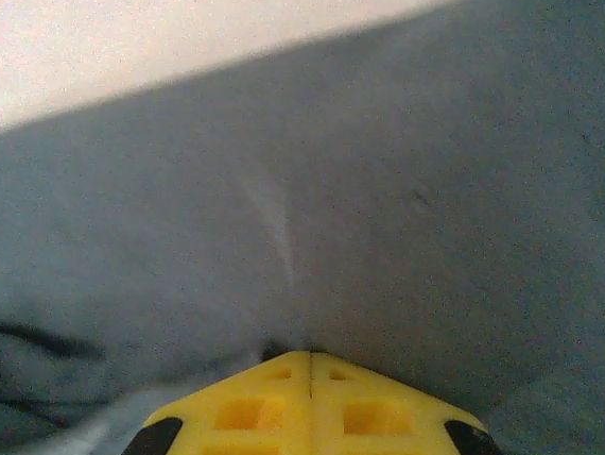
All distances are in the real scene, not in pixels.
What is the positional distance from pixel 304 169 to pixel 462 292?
0.047m

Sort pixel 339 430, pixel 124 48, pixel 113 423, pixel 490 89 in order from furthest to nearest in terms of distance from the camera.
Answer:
pixel 113 423, pixel 124 48, pixel 490 89, pixel 339 430

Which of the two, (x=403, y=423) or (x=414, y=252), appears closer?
(x=403, y=423)

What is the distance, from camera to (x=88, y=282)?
5.26 inches

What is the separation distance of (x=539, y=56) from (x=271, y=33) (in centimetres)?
5.7

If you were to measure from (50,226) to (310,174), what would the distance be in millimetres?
89

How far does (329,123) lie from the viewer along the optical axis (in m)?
0.097

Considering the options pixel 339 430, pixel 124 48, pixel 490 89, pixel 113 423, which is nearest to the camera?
pixel 339 430

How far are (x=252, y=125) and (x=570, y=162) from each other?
0.230 feet

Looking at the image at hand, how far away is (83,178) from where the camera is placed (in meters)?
0.123

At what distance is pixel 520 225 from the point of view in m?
0.087

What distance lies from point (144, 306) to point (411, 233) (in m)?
0.084

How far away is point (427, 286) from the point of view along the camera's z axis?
9.7cm

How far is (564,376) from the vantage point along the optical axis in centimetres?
9.1

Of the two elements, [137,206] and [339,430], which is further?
[137,206]

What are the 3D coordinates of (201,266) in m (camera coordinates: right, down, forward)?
(-0.029, 0.011, 0.120)

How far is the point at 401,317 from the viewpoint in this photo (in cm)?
10.1

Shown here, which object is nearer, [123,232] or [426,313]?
[426,313]

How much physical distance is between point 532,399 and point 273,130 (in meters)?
0.087

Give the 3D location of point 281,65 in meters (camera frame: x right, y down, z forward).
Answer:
(-0.005, -0.037, 0.096)

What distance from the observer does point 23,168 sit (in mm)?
129

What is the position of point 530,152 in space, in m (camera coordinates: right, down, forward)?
(0.047, -0.015, 0.084)

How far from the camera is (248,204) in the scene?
11.0 cm
